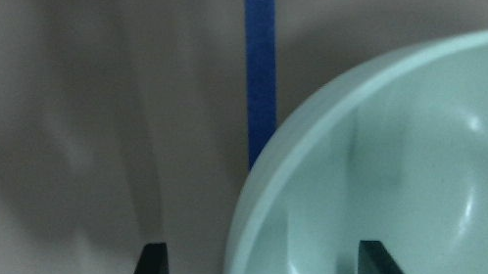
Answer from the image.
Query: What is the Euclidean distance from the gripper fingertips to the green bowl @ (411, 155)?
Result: 65 mm
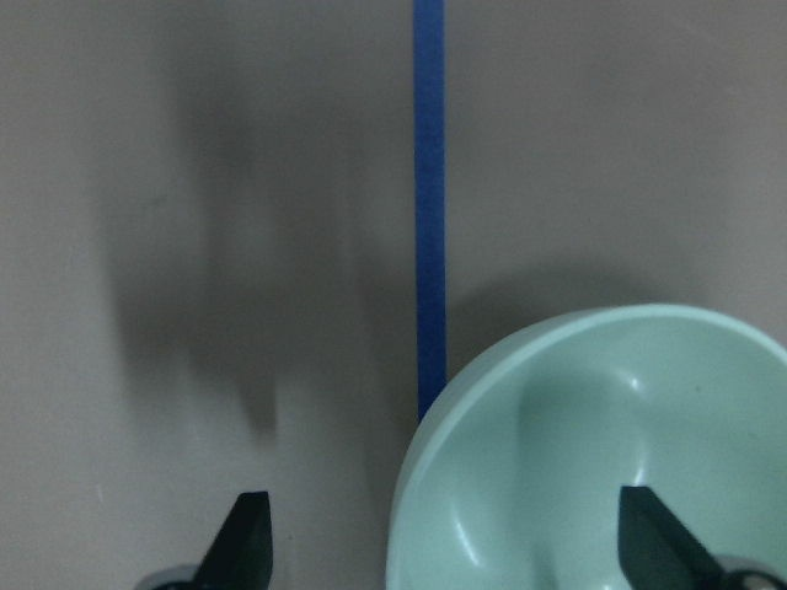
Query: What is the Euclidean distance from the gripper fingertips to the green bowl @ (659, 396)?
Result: 86 mm
